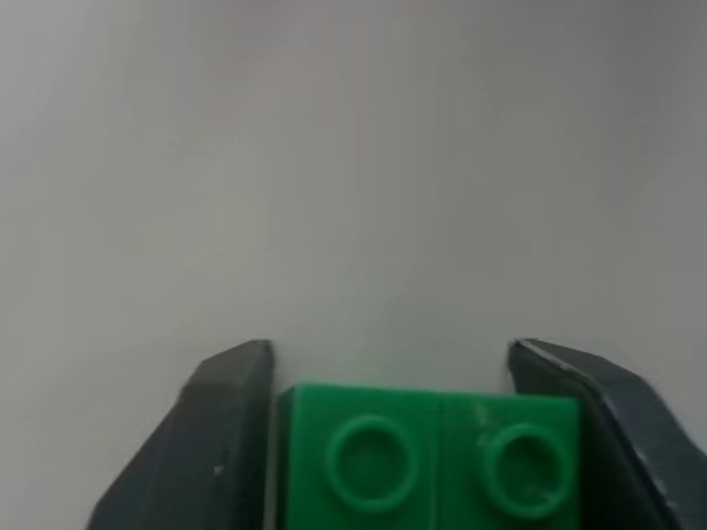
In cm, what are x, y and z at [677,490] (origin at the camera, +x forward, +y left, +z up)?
(6.3, -3.1, -2.2)

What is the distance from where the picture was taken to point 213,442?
6.8cm

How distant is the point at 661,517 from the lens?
0.061 metres

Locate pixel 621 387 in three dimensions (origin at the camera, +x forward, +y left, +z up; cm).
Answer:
(7.6, -3.1, -1.4)

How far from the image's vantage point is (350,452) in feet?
0.234

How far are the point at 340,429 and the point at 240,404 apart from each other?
0.040 feet

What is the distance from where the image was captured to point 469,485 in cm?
7.1

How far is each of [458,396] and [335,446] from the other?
0.015 m

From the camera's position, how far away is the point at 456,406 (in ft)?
0.238

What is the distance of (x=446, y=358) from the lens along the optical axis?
0.333 feet

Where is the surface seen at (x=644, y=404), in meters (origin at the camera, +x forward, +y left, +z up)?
(0.074, -0.033, -0.016)

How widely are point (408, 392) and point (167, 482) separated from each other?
0.091 feet

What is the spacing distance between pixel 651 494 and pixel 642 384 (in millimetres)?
17

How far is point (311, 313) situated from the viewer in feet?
0.329

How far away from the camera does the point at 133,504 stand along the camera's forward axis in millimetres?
61

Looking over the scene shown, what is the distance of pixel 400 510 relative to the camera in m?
0.070

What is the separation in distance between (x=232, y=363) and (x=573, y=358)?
0.046 m
